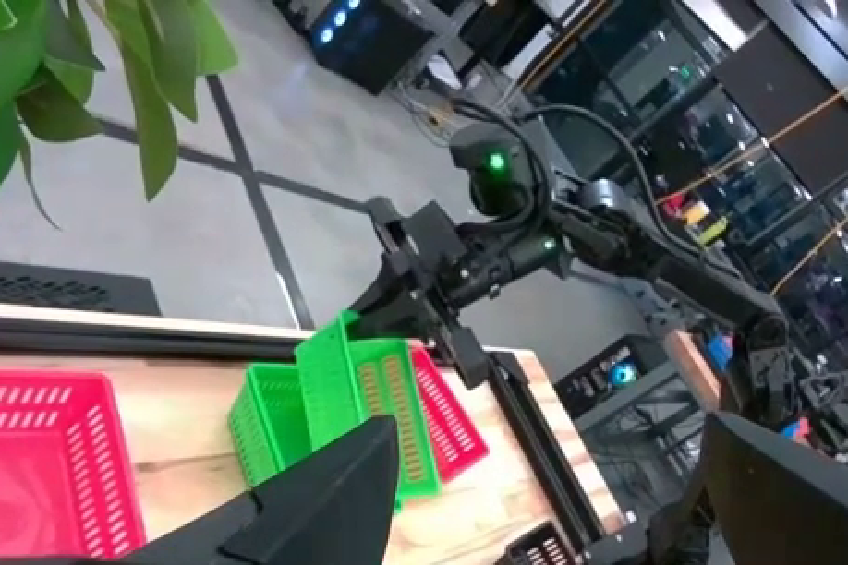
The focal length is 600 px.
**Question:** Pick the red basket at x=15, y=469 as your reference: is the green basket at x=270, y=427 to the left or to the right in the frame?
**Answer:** right

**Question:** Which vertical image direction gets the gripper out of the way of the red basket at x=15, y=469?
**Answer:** up

